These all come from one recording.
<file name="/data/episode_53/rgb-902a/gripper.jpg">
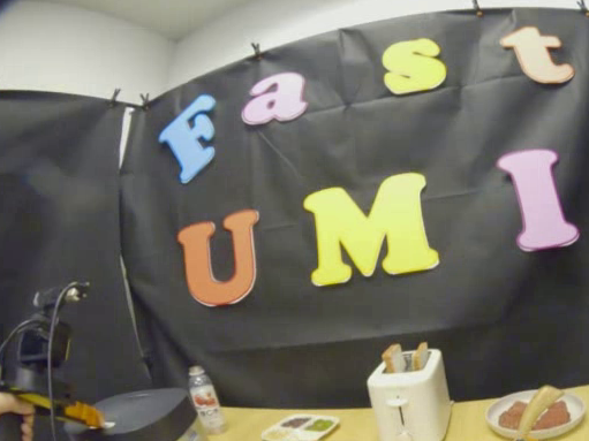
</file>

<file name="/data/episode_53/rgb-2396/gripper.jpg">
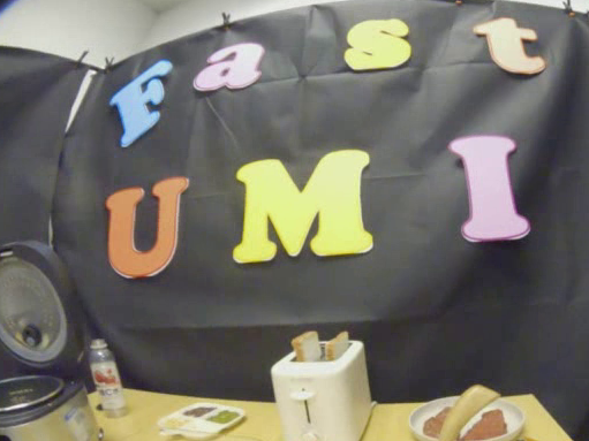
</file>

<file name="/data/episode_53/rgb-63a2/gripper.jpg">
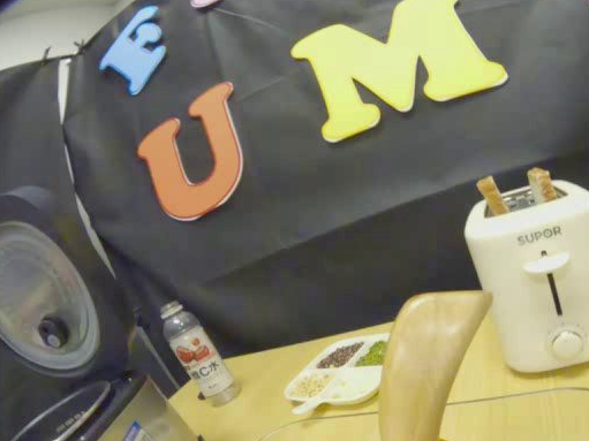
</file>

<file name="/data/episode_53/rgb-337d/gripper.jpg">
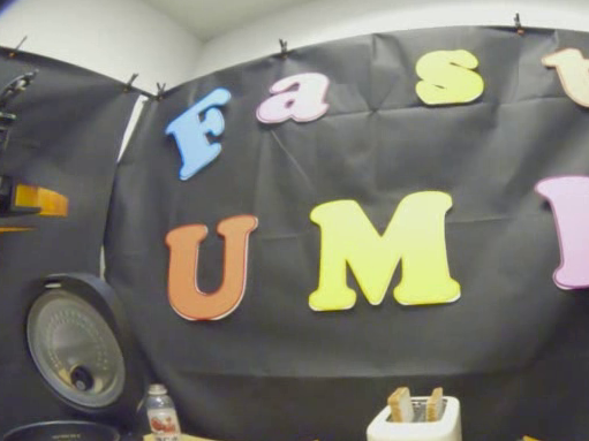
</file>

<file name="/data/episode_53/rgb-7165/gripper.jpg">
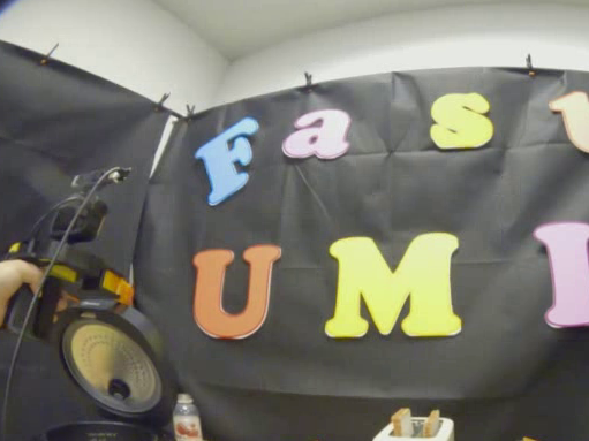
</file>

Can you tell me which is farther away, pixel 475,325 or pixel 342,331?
Pixel 342,331
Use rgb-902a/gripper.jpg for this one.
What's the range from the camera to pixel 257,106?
~50.8 in
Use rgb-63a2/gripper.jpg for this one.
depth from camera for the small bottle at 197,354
~20.5 in
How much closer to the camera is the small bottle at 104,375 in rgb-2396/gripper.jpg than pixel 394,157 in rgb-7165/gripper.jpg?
16.6 in
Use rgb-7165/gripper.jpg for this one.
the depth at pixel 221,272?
~45.2 in
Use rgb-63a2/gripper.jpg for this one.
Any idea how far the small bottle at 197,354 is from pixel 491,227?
~18.0 in
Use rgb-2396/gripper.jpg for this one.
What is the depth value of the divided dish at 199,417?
~26.1 in
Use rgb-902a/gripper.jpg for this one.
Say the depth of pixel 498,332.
~31.1 in
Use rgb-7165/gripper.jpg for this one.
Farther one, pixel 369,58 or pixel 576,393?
Pixel 369,58
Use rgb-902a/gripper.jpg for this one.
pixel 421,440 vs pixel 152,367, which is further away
Pixel 152,367
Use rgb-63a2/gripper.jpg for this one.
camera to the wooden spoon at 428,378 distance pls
~3.4 in
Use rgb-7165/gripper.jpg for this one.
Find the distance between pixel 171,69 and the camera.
~79.9 in
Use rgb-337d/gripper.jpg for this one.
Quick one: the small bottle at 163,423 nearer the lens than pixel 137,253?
Yep
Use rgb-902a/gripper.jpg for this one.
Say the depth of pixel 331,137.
~45.2 in
